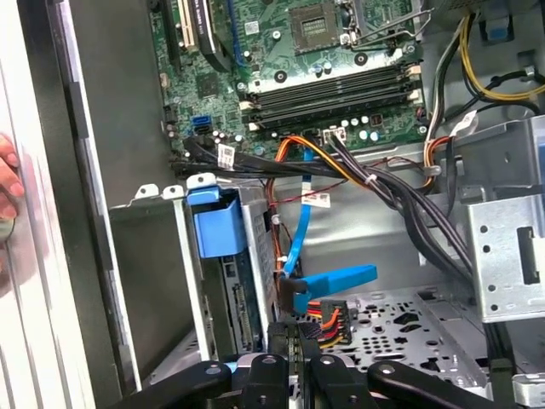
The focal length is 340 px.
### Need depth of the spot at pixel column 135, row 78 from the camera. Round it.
~29 cm

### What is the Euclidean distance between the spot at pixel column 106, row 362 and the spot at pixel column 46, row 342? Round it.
~28 cm

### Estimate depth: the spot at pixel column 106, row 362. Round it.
~19 cm

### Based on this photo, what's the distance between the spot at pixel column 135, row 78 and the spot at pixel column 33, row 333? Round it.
~33 cm

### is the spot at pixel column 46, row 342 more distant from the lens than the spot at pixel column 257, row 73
Yes

